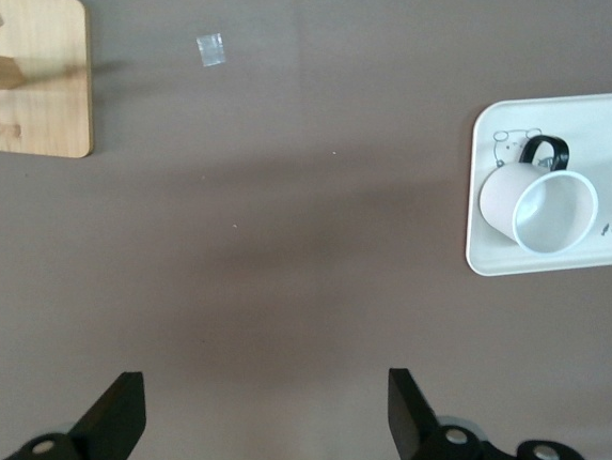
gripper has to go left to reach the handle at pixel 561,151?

Nope

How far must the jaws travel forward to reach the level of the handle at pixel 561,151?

About 27.8 centimetres along the axis.

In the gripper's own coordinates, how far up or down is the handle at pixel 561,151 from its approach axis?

You'd move 11.3 centimetres up.

